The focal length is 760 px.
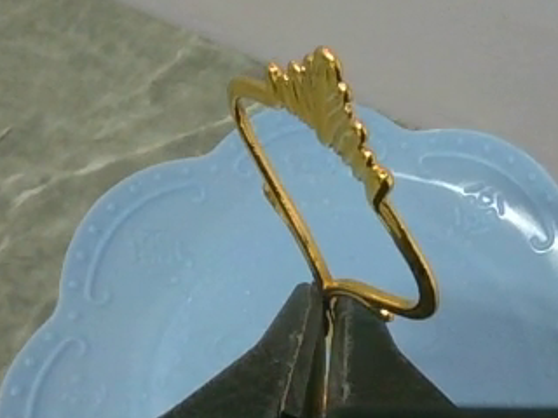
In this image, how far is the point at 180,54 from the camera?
1.686 ft

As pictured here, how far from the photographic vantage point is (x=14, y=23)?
1.765 feet

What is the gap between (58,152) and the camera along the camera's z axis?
0.482 metres

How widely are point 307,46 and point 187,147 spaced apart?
0.098m

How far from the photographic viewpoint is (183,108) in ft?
1.611

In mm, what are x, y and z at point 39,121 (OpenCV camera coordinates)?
(-149, -55, 495)

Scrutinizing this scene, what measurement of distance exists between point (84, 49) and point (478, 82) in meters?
0.265

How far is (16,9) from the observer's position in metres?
0.544

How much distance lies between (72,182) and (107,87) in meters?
0.072

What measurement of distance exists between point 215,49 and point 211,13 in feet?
0.083

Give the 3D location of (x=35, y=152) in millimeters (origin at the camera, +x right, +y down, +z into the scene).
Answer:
(-147, -35, 483)

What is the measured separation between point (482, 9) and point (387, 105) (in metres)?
0.107

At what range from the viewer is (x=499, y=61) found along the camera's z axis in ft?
1.313

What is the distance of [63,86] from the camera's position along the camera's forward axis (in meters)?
0.508

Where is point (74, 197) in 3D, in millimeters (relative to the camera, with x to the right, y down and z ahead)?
(-120, -7, 465)

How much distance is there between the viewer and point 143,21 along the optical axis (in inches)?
20.95

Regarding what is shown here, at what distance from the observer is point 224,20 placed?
50.1 cm
